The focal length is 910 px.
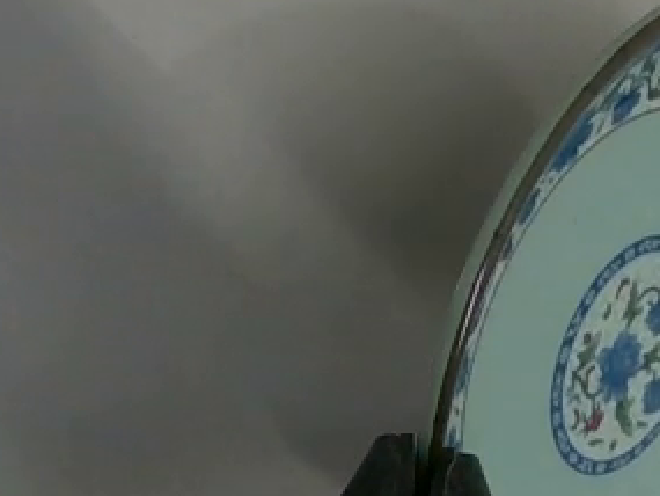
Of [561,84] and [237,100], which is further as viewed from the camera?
[561,84]

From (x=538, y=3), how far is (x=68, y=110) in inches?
4.73

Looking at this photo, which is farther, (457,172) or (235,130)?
(457,172)

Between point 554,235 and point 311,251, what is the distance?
84 millimetres

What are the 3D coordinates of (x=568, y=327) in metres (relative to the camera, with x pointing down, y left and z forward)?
(0.015, -0.046, 0.170)

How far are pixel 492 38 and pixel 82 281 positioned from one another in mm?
117

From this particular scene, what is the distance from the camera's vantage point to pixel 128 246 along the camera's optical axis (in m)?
0.21

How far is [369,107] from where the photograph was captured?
22.9 cm

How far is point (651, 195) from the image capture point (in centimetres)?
17.3

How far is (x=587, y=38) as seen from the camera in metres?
0.25

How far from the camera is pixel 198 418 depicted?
0.23 m

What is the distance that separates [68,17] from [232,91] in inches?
1.43

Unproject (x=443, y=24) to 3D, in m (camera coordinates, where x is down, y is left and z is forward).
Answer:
(-0.055, -0.029, 0.232)

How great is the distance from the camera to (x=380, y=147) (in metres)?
0.23

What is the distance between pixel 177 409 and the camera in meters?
0.23

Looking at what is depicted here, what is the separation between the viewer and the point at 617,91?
0.15 m

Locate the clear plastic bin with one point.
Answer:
(70, 144)
